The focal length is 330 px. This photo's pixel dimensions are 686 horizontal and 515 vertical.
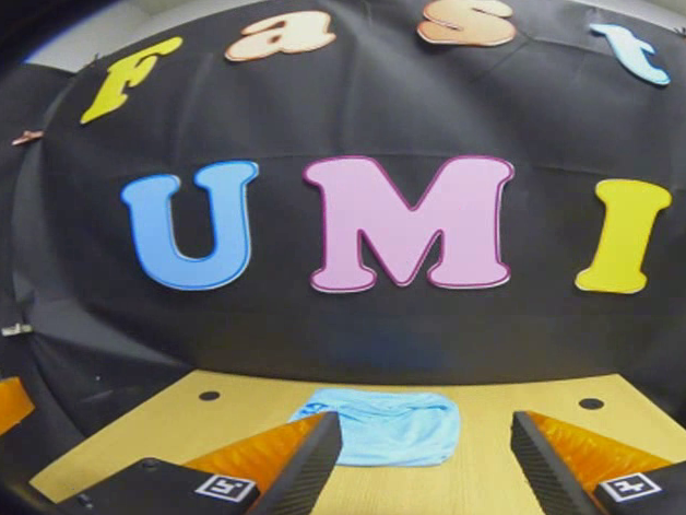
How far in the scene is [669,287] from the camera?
45.6 centimetres

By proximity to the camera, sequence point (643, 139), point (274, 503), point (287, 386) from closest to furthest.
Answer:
point (274, 503) < point (643, 139) < point (287, 386)

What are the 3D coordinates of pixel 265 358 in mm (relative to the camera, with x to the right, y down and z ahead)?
(-193, 257, 734)

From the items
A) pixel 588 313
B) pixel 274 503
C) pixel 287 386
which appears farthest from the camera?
pixel 287 386

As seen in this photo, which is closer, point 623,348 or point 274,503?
point 274,503

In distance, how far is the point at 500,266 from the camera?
21.54 inches

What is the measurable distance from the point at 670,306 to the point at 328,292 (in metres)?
0.79

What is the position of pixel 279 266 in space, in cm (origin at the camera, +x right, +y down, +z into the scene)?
(-12.4, 1.6, 62.7)

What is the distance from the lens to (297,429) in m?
0.12

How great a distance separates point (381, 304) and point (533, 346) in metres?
0.34

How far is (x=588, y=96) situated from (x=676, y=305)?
1.943 ft

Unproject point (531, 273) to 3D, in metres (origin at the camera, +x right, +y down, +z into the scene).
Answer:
(0.344, 0.028, 0.540)

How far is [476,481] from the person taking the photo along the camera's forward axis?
0.36 m

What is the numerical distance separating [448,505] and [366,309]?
1.406ft

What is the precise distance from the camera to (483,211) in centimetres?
52.0

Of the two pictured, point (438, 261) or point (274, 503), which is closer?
point (274, 503)

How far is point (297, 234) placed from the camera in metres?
0.60

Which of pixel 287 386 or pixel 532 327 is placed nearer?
pixel 532 327

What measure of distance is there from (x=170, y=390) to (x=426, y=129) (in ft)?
2.94

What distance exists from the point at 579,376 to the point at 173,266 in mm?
1008

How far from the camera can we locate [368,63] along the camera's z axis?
47.0cm

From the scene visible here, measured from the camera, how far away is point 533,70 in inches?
16.03

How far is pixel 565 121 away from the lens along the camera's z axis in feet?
1.40
